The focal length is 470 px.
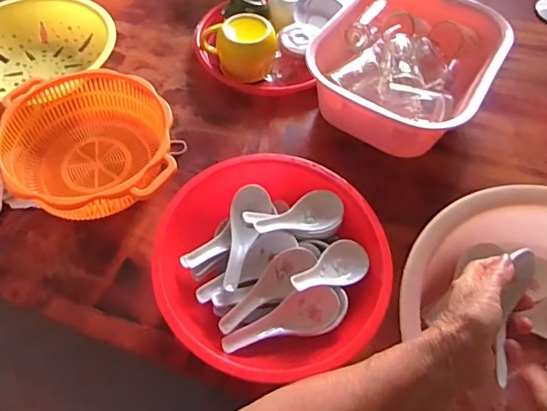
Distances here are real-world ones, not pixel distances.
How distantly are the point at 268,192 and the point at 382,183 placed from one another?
0.605 feet

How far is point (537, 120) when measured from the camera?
753mm

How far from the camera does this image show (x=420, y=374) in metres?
0.41

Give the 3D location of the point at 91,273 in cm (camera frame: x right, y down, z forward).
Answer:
(-22.2, 7.9, 58.2)

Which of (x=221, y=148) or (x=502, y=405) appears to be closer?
(x=502, y=405)

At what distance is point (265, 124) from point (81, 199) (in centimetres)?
29.1

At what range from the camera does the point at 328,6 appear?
0.77 meters

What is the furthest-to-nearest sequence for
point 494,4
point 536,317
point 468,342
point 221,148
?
point 494,4, point 221,148, point 536,317, point 468,342

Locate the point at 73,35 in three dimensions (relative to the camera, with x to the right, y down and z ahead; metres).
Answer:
(-0.357, -0.302, 0.781)

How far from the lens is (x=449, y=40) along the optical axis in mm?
728

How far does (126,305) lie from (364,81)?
16.85 inches

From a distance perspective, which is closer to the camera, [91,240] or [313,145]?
[91,240]

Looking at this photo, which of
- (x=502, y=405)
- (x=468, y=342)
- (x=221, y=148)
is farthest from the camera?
(x=221, y=148)

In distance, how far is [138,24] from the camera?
2.675 feet

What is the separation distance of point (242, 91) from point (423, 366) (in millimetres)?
465

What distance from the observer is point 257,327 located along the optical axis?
1.742 ft

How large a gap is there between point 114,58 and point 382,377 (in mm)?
632

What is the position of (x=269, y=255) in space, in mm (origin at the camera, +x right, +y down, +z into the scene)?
(-7, 53, 562)

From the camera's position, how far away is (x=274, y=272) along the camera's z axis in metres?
0.55

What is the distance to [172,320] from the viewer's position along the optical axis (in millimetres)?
491

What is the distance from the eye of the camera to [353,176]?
68.3cm

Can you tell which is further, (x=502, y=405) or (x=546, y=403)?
(x=502, y=405)

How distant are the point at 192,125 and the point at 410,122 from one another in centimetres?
31.6
